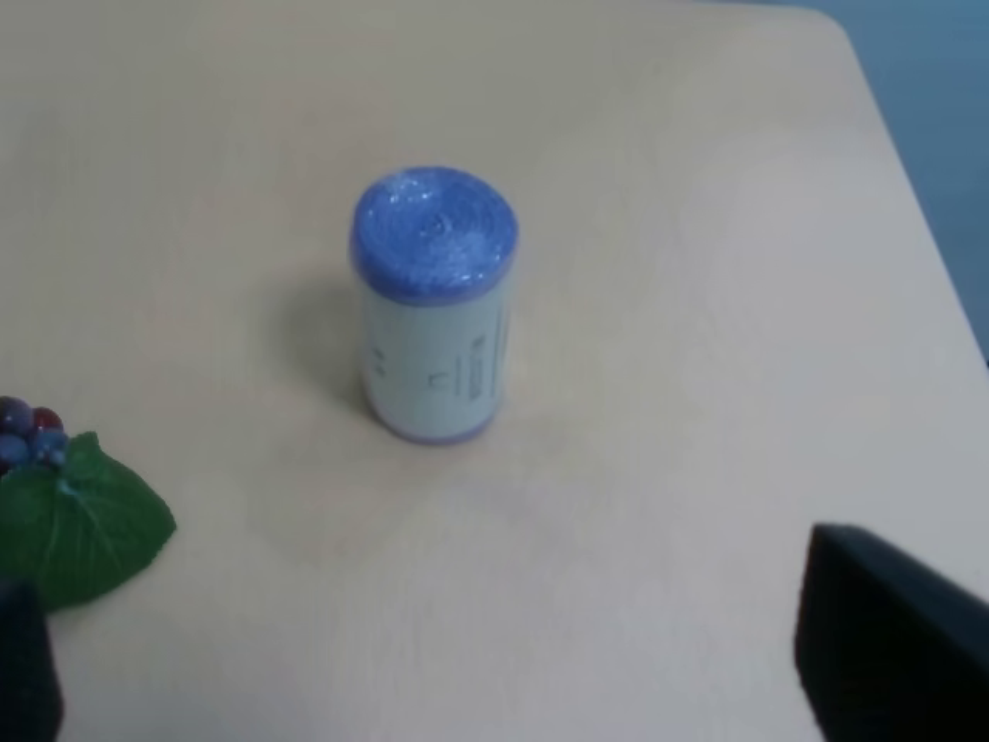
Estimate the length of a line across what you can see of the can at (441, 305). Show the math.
Real size ~ 5.4 cm
Edge pixels: (362, 305), (507, 305)
Size in the image = 507 - 362 = 145 px
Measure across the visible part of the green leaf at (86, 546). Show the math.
Real size ~ 5.3 cm
Edge pixels: (44, 468), (111, 590)
Size in the image = sqrt((111 - 44)**2 + (590 - 468)**2) = 139 px
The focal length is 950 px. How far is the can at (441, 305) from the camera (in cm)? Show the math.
Depth = focal length * real size / size in the image = 950 * 5.4 / 145 = 35.4 cm
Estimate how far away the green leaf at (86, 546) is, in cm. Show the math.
Depth = focal length * real size / size in the image = 950 * 5.3 / 139 = 36.2 cm
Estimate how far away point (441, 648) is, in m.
0.369
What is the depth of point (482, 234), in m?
0.340
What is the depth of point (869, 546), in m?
0.112
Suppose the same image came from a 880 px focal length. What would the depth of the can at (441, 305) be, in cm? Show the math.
Depth = focal length * real size / size in the image = 880 * 5.4 / 145 = 32.8 cm
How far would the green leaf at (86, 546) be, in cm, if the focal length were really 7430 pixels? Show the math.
Depth = focal length * real size / size in the image = 7430 * 5.3 / 139 = 283.3 cm
